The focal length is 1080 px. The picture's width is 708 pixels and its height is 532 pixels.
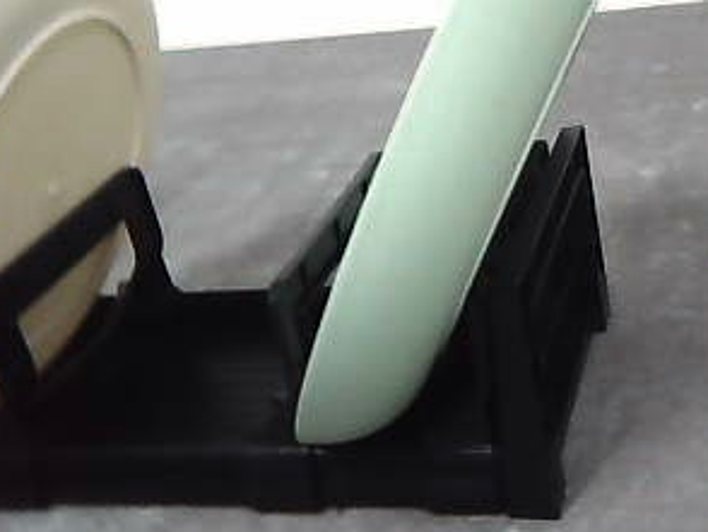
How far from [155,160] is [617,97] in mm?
270

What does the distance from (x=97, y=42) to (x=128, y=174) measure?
6.4cm

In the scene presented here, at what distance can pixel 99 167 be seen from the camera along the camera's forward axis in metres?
0.416

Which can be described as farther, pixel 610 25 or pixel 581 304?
pixel 610 25

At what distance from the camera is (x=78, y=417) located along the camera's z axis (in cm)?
40.5

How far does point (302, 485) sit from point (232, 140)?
36.3 cm

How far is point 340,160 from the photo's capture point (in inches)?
23.91

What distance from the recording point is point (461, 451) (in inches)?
12.40

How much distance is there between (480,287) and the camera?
0.285 m

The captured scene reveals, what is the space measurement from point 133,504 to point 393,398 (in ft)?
0.422

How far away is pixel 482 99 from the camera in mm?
242

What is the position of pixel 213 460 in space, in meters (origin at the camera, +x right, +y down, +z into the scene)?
(-0.044, 0.062, 0.350)

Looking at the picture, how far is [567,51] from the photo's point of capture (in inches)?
10.49

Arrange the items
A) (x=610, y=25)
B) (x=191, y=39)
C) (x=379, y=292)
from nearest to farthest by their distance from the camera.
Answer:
(x=379, y=292) → (x=610, y=25) → (x=191, y=39)

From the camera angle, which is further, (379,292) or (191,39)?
(191,39)

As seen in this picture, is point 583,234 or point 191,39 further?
point 191,39

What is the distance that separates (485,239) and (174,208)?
0.362 m

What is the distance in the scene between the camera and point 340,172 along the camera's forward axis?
594 millimetres

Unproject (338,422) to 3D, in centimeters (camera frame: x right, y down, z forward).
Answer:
(-0.4, 4.1, 28.7)

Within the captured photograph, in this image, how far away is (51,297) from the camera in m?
0.400

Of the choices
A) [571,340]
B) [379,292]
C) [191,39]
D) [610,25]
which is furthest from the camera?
[191,39]

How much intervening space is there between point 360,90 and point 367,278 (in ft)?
1.533

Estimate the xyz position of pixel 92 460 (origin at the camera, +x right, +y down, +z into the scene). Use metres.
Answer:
(-0.084, 0.064, 0.367)
